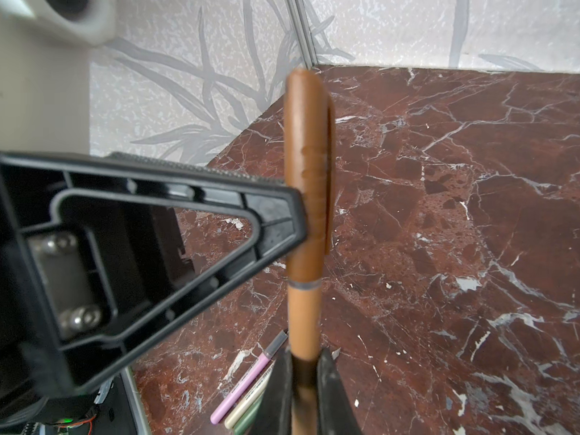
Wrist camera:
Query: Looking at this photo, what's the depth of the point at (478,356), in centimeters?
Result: About 21.1 centimeters.
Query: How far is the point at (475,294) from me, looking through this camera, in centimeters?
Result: Approximately 23.9 centimeters.
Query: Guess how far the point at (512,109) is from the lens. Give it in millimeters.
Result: Somewhere near 350 millimeters.
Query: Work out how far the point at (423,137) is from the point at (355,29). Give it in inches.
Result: It comes to 14.5 inches.
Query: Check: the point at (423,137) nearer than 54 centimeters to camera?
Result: Yes.
